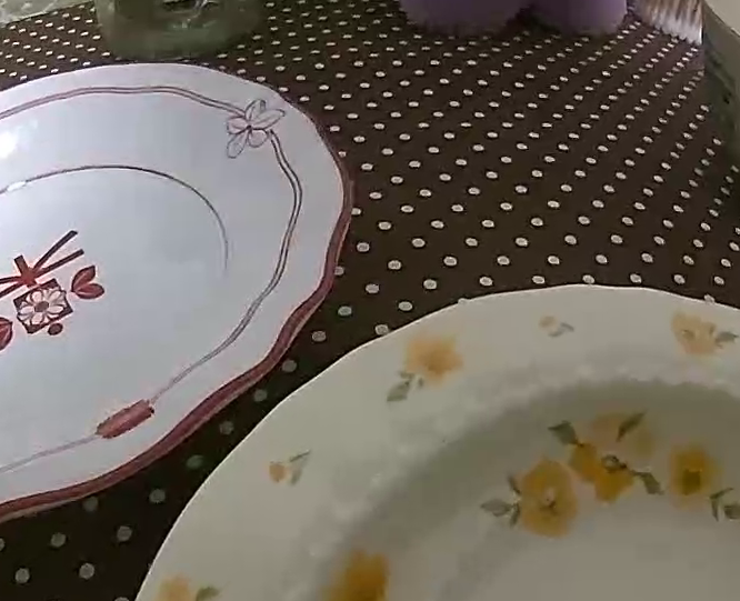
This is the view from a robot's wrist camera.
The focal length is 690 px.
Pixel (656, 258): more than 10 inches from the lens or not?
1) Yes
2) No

2

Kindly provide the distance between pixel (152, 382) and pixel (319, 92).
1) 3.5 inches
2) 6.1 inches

2

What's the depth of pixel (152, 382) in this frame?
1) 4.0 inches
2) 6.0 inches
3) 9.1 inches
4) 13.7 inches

2

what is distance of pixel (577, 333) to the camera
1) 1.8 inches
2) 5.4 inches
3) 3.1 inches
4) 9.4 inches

2

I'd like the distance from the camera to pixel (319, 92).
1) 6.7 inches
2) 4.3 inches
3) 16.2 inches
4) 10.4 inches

4

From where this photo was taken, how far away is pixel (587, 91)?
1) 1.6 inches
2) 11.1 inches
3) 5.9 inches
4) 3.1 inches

2

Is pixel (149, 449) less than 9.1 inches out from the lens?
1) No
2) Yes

2

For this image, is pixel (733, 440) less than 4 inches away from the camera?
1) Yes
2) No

2

